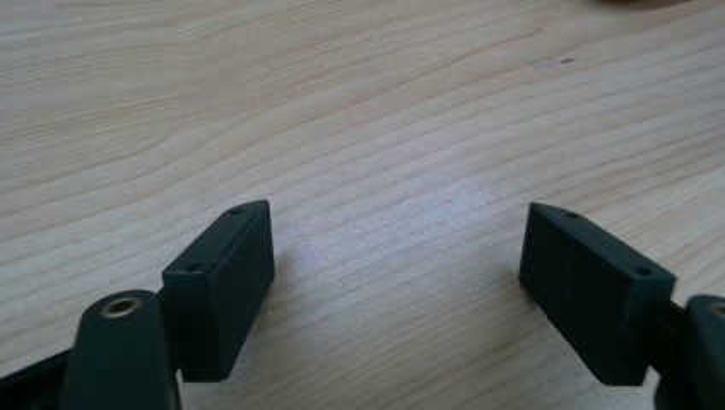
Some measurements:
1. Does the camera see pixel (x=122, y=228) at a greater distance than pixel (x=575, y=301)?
yes
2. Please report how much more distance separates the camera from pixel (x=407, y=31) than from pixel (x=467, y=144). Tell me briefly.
2.7 centimetres, approximately.
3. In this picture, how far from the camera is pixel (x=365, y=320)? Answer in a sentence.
The depth is 10.3 centimetres.
